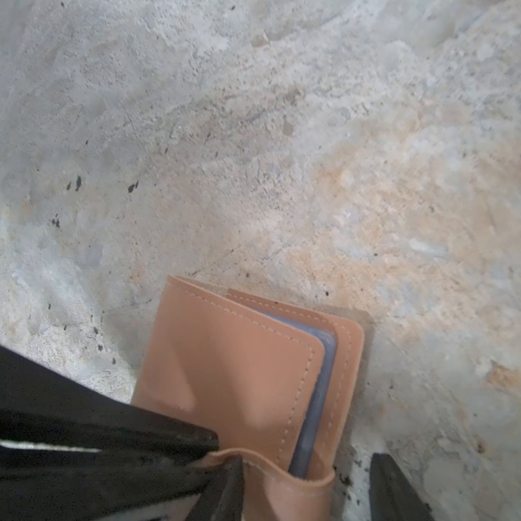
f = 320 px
The three-part move needed to put the fingertips on the card holder near (250, 399) is 16 millimeters left, 14 millimeters up and 15 millimeters forward.
